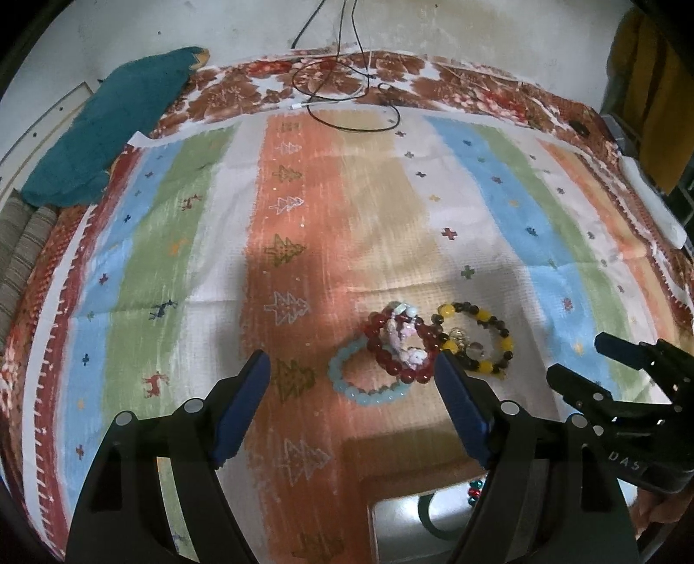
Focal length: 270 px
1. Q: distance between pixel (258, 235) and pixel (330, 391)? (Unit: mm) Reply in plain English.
About 179 millimetres.
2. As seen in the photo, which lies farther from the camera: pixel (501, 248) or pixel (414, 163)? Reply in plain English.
pixel (414, 163)
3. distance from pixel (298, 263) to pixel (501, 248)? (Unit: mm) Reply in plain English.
Around 239 millimetres.
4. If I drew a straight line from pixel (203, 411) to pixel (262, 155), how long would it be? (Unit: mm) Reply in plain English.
About 383 millimetres, straight-line.
